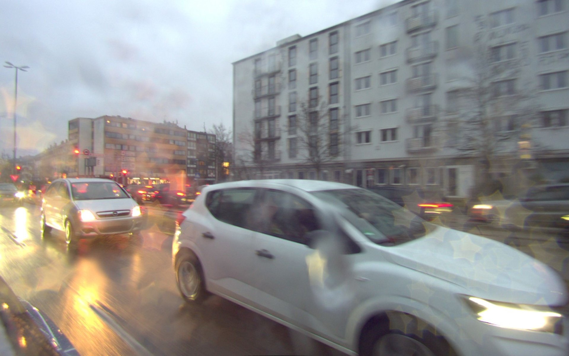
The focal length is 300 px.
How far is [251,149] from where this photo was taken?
4044 centimetres

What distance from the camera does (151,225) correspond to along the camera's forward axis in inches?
376

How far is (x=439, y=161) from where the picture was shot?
26.2m

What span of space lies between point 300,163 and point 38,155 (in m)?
24.4

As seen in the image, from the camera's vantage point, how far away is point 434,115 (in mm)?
26514

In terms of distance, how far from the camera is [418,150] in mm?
26860

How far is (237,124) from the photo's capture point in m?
42.3

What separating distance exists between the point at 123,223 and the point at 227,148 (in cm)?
3783

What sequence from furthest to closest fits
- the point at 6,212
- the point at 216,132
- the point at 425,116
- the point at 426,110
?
the point at 216,132 > the point at 426,110 > the point at 425,116 > the point at 6,212

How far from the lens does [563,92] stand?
21.4 metres

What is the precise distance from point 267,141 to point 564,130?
28168 millimetres

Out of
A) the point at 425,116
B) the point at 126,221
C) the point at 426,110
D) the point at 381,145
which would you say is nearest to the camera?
the point at 126,221

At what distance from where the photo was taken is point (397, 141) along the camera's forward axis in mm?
28485

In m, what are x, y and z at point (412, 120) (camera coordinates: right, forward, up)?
(12.19, 27.32, 5.05)

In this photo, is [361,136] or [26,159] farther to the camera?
[361,136]

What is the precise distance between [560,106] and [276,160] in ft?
87.5

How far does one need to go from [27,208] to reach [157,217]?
54.8 feet

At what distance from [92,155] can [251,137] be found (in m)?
21.4

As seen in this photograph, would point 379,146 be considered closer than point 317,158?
Yes

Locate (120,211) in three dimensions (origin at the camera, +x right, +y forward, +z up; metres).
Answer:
(-4.27, 7.92, -0.89)

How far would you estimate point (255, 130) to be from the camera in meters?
40.3

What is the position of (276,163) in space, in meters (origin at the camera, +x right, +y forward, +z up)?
(-0.52, 37.76, 1.66)

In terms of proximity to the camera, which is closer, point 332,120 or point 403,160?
point 403,160
